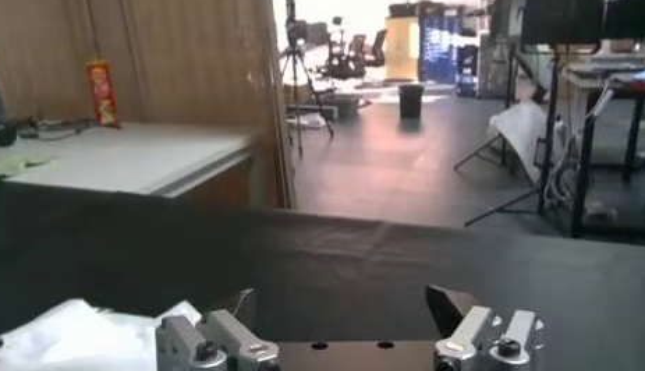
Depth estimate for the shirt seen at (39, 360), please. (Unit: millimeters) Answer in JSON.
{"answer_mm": 381}
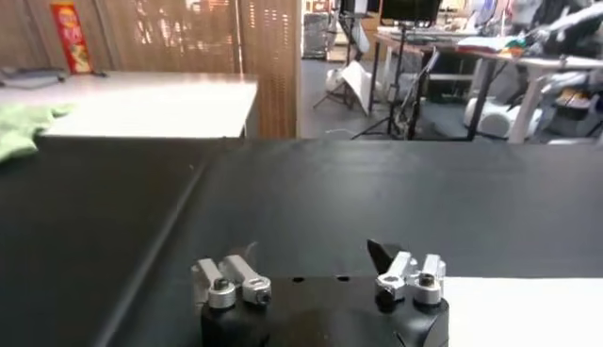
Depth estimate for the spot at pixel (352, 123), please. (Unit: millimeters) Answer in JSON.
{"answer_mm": 2975}
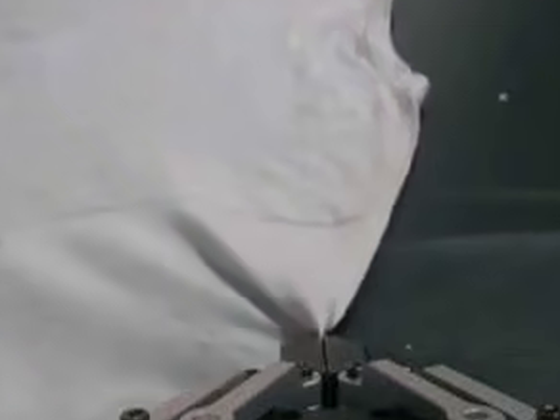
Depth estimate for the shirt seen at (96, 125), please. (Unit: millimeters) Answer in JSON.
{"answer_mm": 389}
